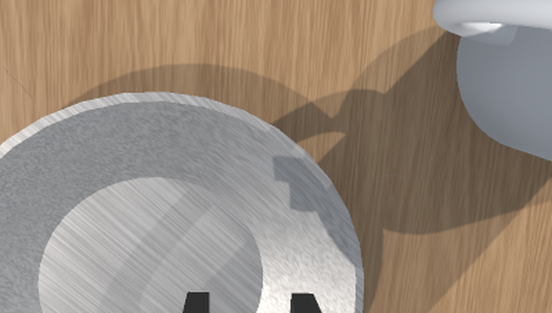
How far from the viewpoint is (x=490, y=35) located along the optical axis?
189 millimetres

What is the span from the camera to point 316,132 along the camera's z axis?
214 mm

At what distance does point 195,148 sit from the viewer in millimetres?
193

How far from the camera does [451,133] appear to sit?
0.744 feet
